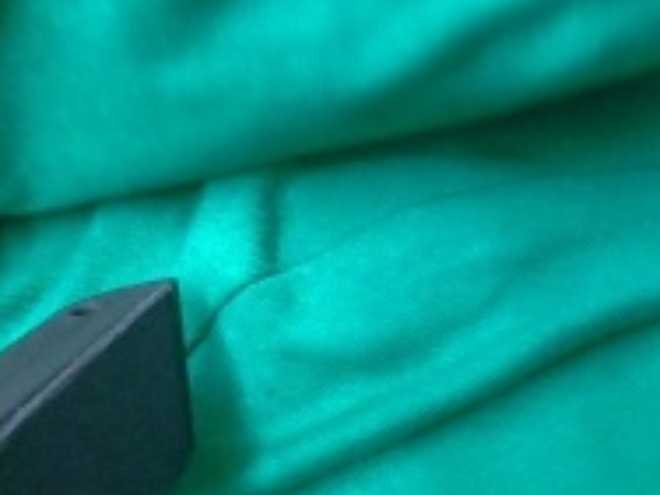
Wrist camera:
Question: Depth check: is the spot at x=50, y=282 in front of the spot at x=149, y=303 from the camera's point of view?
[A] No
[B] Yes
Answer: [A] No

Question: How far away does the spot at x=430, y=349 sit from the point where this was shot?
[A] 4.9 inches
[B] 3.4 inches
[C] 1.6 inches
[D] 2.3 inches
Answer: [B] 3.4 inches

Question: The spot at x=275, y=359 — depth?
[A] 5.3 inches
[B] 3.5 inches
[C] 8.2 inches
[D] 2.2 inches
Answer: [B] 3.5 inches

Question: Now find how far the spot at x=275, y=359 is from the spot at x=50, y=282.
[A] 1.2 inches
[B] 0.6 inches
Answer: [A] 1.2 inches

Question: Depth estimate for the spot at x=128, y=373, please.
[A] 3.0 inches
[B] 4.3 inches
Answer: [A] 3.0 inches

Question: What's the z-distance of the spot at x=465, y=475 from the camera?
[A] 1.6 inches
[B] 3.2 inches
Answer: [B] 3.2 inches

